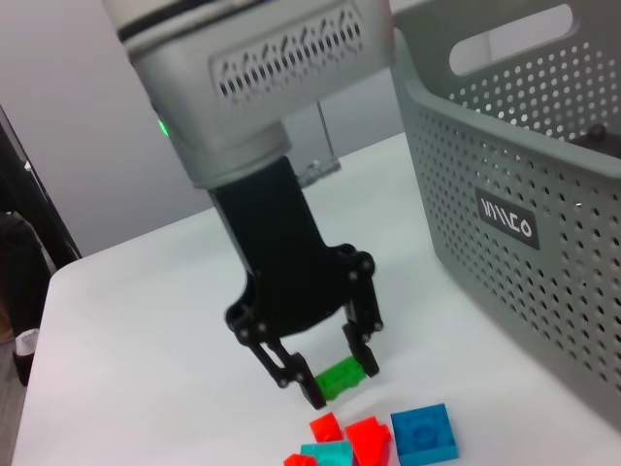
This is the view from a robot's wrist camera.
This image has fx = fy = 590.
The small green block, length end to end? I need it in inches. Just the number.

1.1

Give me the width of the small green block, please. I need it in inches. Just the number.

0.6

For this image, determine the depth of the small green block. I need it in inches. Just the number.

14.0

